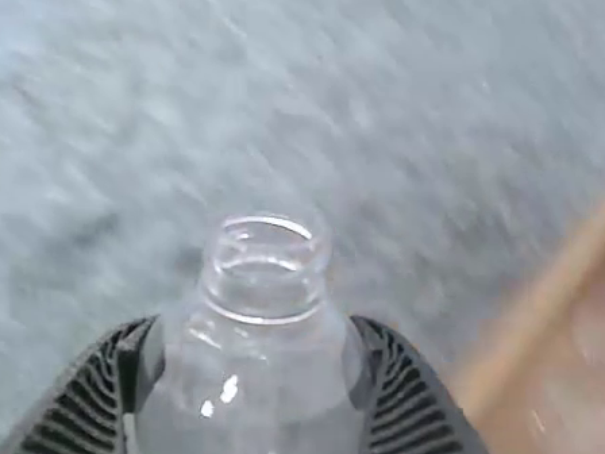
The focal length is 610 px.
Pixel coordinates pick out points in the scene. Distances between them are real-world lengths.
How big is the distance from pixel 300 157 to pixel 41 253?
127 millimetres

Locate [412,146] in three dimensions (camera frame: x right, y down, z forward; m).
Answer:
(0.056, -0.041, 0.319)

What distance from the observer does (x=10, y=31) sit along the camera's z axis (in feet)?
0.937

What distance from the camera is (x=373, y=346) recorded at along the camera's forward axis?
0.126 m

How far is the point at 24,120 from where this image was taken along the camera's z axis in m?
0.265

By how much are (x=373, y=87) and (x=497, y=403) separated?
16.8 centimetres

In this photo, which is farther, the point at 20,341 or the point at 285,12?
the point at 285,12

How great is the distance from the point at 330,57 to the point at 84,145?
13.8 centimetres

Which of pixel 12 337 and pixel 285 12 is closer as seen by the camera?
pixel 12 337

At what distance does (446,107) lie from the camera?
1.101 ft

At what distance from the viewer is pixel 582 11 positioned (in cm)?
37.9

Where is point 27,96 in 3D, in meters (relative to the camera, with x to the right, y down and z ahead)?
(-0.124, -0.059, 0.271)

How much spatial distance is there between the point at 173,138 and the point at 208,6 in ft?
0.284

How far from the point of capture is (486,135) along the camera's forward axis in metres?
0.334

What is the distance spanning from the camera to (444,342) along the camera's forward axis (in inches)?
10.90

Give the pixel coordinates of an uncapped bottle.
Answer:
(268,277)

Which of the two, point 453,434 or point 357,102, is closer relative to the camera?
point 453,434

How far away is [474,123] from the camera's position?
0.335 metres
